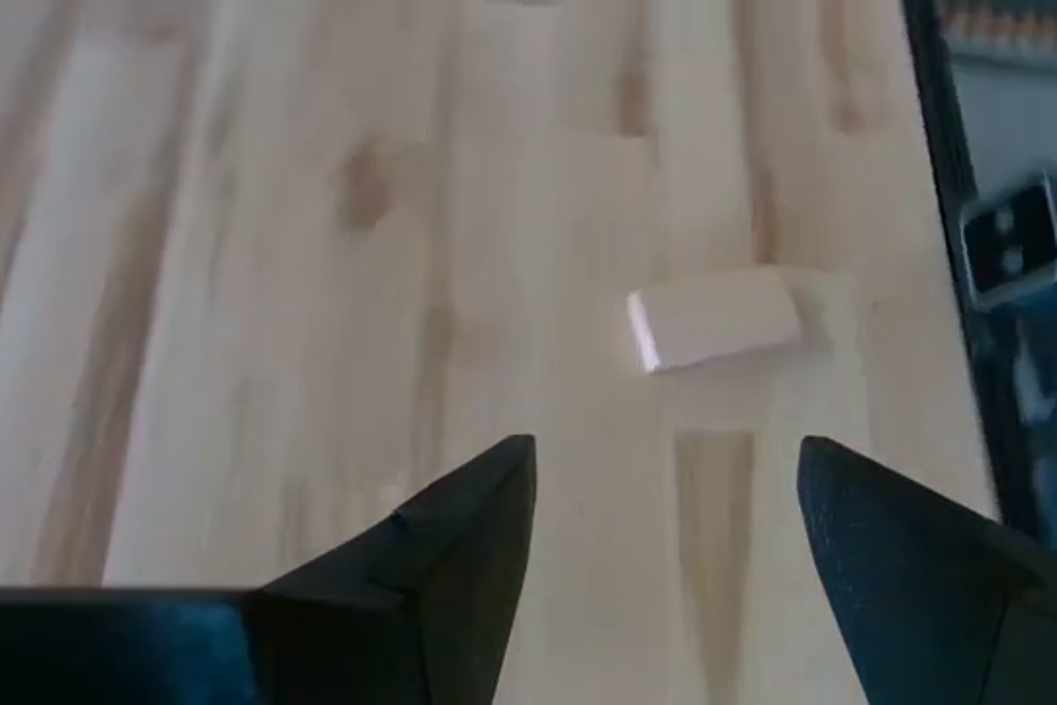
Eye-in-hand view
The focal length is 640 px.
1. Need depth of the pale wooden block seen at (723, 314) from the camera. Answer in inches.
9.9 inches.
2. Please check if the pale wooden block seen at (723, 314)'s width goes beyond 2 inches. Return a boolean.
False
